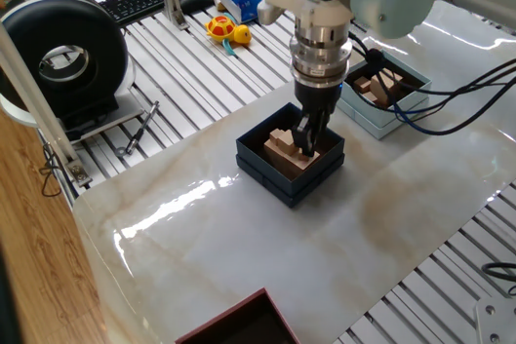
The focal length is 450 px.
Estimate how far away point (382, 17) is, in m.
0.45
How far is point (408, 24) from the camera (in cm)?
47.5
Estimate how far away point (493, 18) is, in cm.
45.1
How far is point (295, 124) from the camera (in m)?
0.69
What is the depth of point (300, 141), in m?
0.73
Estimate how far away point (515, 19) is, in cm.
42.5
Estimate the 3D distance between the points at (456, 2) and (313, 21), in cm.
18.0
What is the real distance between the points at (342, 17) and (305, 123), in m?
0.18
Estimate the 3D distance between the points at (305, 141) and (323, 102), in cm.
7.0
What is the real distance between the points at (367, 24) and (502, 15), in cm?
13.3
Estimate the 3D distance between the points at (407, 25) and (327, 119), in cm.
32.1
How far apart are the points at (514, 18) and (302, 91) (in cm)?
32.2
